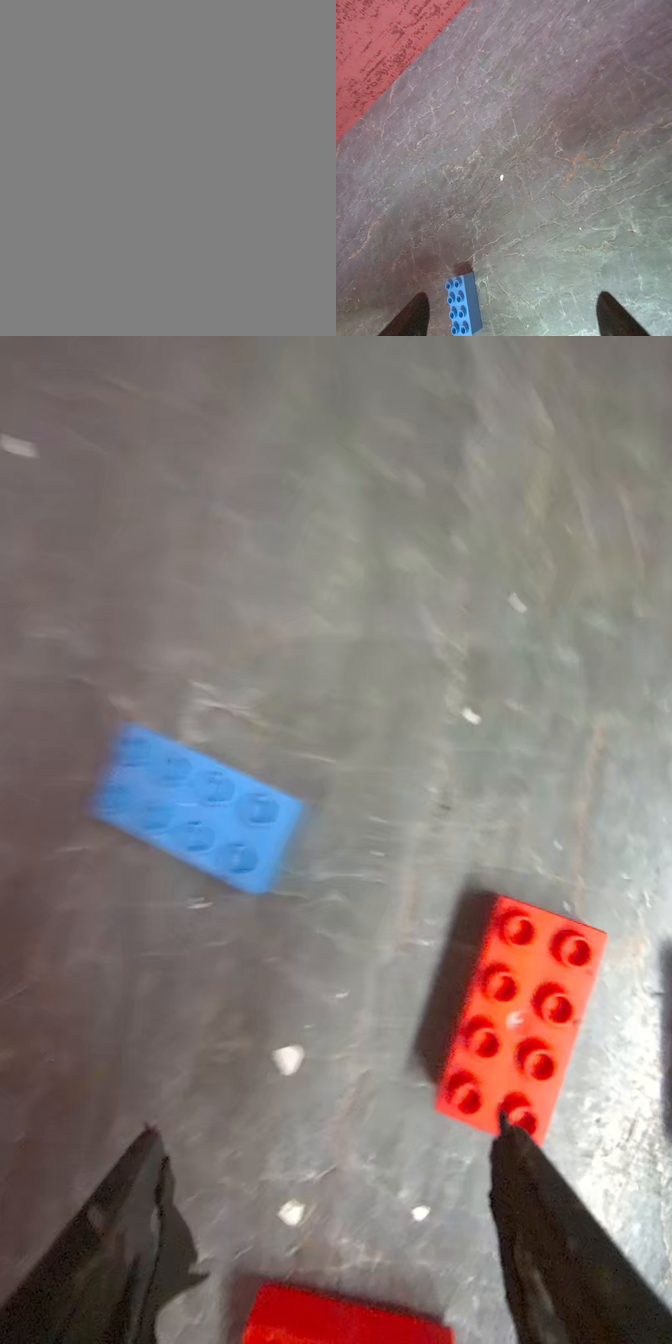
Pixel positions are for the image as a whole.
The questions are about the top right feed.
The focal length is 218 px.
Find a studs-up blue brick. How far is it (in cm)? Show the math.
Location: (463, 307)
Edges: (449, 306), (478, 303)
Apparent size = sqrt((478 - 449)^2 + (306 - 303)^2) = 29 px
Actual size ≈ 3.7 cm
Depth = focal length * actual size / apparent size = 218 * 3.7 / 29 = 27.8 cm
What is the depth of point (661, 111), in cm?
18.8
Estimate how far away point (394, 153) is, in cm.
42.4
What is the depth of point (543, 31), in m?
0.26
